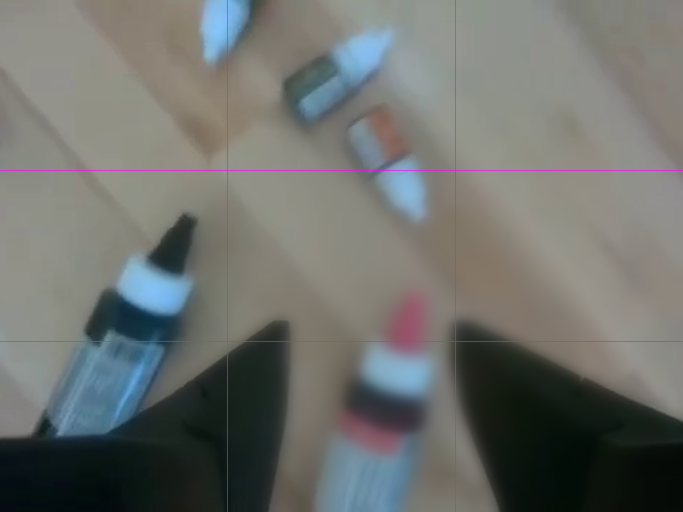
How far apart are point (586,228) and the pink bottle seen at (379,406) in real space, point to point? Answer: 4.6 inches
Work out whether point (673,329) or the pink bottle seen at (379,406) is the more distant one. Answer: point (673,329)
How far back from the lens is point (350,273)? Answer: 8.1 inches
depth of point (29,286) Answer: 8.1 inches
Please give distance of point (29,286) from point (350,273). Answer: 5.8 inches
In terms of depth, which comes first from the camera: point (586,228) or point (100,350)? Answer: point (100,350)
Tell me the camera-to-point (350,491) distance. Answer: 7.2 inches
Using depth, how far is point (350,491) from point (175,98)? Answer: 7.1 inches
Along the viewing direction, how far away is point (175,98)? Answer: 7.8 inches
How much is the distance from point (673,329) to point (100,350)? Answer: 9.5 inches
